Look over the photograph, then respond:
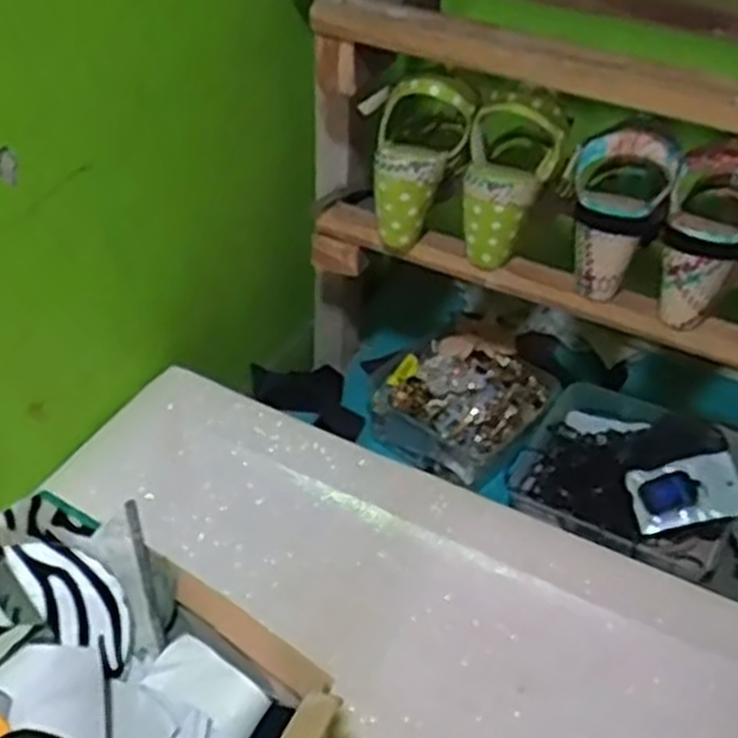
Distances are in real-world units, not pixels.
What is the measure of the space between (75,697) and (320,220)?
0.52 m

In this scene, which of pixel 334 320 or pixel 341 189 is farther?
pixel 334 320

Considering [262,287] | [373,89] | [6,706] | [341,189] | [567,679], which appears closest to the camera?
[6,706]

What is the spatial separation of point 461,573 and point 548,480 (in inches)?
8.01

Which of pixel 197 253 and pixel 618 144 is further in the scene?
pixel 197 253

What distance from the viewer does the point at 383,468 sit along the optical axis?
30.08 inches

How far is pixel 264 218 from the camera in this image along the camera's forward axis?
94.4 centimetres

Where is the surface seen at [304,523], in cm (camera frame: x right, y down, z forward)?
(-5.1, 12.3, 72.4)

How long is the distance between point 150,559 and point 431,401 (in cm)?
43.5

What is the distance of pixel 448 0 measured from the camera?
2.969 feet

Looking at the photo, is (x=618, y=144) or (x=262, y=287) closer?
(x=618, y=144)

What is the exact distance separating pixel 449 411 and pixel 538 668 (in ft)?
1.12

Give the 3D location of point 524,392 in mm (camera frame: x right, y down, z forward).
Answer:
(160, 25, 945)

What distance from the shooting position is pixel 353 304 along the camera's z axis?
1.05 meters

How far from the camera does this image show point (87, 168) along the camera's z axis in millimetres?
682

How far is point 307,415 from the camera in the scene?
985 mm

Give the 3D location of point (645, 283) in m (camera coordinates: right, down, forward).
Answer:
(0.292, -0.090, 0.981)

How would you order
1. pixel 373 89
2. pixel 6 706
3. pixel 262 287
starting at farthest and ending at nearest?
1. pixel 262 287
2. pixel 373 89
3. pixel 6 706

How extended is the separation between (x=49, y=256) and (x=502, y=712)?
18.15 inches

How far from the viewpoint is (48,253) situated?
26.46 inches

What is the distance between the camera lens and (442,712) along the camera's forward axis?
24.61 inches

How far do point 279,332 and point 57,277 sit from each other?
1.235 feet

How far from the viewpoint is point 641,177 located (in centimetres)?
86.3
